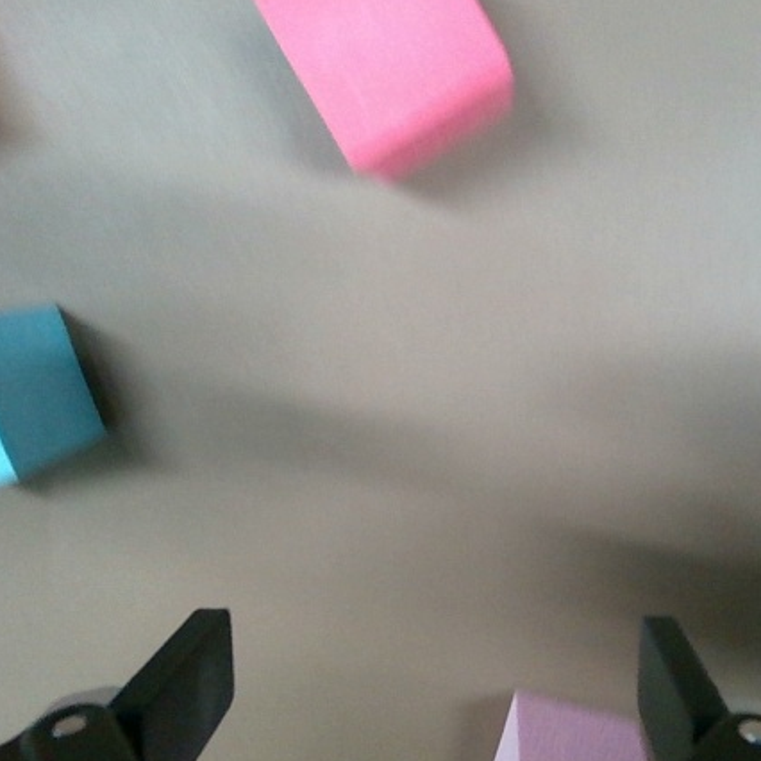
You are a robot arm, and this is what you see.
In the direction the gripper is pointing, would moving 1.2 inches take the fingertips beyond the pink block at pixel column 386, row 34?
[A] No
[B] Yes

[A] No

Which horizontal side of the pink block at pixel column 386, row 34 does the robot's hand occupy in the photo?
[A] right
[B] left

[A] right

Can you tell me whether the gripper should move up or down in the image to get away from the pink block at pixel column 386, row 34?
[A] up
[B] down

[B] down

